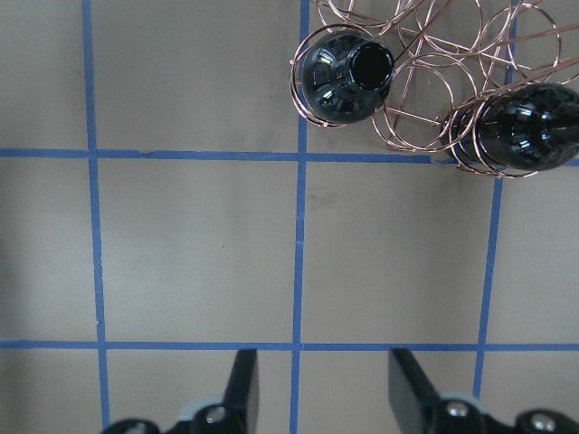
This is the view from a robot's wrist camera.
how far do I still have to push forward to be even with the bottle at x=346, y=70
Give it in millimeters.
96
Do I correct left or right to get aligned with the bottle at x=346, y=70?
right
